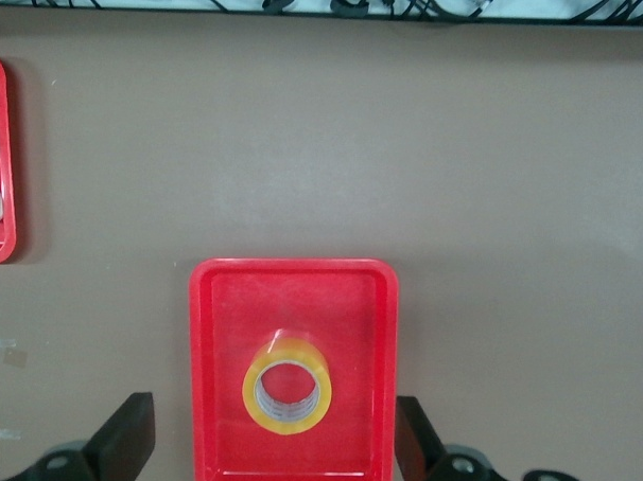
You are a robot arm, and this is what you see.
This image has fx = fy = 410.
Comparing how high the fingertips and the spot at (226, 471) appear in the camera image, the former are higher.
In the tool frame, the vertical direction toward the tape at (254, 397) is down.
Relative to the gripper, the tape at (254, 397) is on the left.
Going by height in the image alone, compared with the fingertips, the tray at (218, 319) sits higher.
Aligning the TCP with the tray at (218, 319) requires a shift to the left.
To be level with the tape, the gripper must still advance 13.1 inches.
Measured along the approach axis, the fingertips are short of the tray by 15.1 inches.
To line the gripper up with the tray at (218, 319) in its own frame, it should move 4.1 inches to the left and 2.8 inches down.
